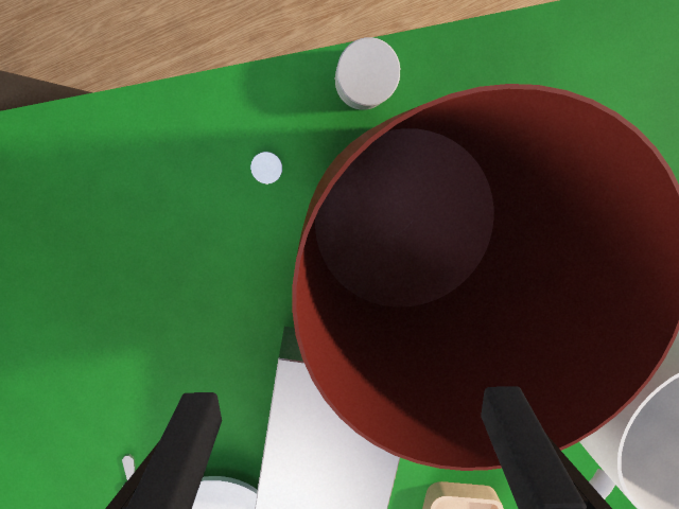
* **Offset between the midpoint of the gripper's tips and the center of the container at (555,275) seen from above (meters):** 0.052
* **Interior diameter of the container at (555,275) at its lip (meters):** 0.129
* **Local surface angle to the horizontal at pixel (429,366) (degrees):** 88
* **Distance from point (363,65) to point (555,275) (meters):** 0.149
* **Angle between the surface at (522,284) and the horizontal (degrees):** 87
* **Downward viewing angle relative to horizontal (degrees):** 75
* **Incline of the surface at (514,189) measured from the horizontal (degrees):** 86
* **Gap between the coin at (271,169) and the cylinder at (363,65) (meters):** 0.053
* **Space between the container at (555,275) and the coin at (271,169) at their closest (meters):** 0.025
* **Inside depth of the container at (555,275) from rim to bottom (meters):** 0.144
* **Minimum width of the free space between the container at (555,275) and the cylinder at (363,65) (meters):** 0.012
